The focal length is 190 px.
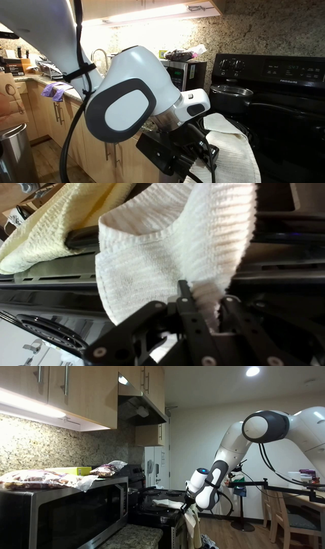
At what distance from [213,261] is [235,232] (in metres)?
0.03

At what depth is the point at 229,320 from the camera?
10.8cm

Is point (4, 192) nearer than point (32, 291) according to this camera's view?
No

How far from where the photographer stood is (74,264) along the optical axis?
343 mm

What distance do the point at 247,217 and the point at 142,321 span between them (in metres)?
0.10

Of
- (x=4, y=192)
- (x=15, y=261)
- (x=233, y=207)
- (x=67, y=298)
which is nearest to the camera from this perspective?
(x=233, y=207)

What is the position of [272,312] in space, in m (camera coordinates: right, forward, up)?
(0.066, 0.113, -0.023)

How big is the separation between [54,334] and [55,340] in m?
0.07

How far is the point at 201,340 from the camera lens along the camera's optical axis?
0.268 feet

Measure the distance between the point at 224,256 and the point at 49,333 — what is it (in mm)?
472

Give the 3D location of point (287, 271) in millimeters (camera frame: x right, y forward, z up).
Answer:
(109, 164, 3)

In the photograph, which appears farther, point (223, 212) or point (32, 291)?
point (32, 291)

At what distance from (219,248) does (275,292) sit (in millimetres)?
75

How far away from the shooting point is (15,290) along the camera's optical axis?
40.2cm

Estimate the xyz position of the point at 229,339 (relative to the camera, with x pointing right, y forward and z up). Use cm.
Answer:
(3.3, 9.3, -3.2)

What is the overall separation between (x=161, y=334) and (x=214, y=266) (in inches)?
2.39

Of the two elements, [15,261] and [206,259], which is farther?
[15,261]

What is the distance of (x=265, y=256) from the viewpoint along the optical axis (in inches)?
7.15

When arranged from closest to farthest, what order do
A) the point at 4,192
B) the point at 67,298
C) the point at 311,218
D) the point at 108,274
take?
the point at 311,218
the point at 108,274
the point at 67,298
the point at 4,192

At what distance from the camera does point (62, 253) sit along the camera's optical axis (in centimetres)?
28.0

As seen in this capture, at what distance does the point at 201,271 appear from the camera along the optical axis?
142mm

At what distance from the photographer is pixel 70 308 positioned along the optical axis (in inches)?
11.88

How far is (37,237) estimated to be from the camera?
12.10 inches
